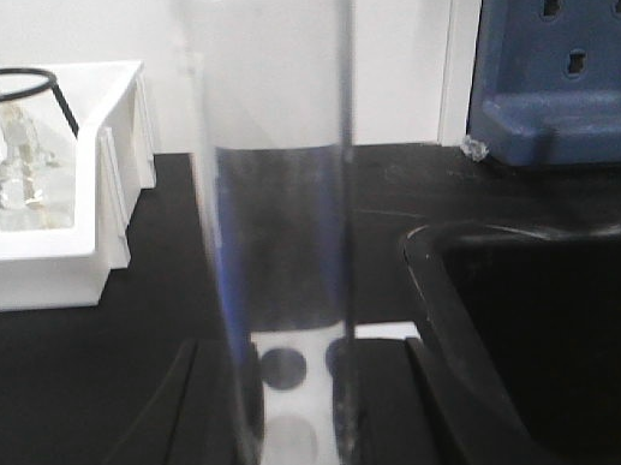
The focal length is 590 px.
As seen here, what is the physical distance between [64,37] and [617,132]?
51.6 cm

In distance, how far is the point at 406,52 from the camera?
58.9cm

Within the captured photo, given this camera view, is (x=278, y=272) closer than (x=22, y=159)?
Yes

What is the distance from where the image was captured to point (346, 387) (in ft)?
0.304

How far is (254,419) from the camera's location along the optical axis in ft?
0.294

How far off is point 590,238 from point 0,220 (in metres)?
0.437

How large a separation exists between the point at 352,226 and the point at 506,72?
0.771 ft

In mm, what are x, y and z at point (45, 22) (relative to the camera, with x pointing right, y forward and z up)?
(-253, 555, 200)

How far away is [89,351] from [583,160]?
434 millimetres

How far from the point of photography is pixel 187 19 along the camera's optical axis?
76 millimetres

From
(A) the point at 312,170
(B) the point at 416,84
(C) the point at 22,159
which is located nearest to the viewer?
(A) the point at 312,170

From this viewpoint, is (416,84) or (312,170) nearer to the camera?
(312,170)

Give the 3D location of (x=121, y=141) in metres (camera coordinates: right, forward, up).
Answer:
(-0.144, 0.445, 0.070)

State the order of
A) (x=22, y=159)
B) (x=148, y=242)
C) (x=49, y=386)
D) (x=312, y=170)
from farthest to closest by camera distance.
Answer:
(x=148, y=242) → (x=22, y=159) → (x=49, y=386) → (x=312, y=170)

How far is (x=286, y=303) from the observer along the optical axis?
0.087 m

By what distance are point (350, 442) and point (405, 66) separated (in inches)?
21.72

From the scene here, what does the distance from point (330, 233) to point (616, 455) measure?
58.9cm

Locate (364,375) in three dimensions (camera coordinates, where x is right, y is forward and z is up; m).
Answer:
(0.009, 0.095, -0.023)

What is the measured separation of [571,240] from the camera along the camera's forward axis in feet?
1.490

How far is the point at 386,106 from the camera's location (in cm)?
61.5

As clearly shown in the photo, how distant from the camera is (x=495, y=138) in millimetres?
547

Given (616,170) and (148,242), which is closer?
(148,242)

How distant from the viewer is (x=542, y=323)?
19.05 inches
